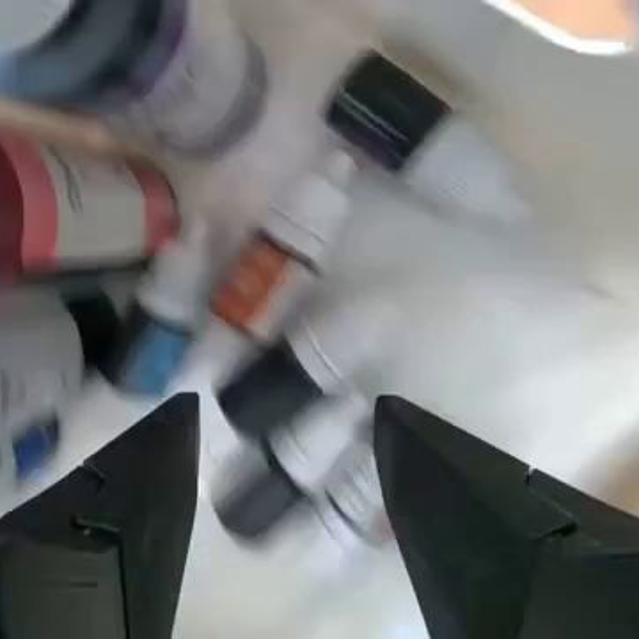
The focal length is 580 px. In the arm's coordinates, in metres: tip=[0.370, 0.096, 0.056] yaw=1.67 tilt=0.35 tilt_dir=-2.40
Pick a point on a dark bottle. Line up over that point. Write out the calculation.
Dark bottle: pixel (276, 465)
Going straight down, the gripper lands at: (315, 391)
Offset right in the image ≈ -0.010 m
Offset up in the image ≈ -0.018 m
Image right, in the arm's axes = (cos(yaw), sin(yaw)) = (cos(1.67), sin(1.67)) = (-0.099, 0.995)
Image up, in the arm's axes = (-sin(yaw), cos(yaw)) = (-0.995, -0.099)
Move = offset right * image right + offset up * image up = -0.010 * (-0.099, 0.995) + (-0.018) * (-0.995, -0.099) = (0.019, -0.008) m
New position = tip + move = (0.370, 0.096) + (0.019, -0.008) = (0.389, 0.088) m
Distance to move = sqrt(0.019^2 + (-0.008)^2) = 0.021 m
Lined up to begin with (within 0.02 m)? 0.021 >= 0.02, so no
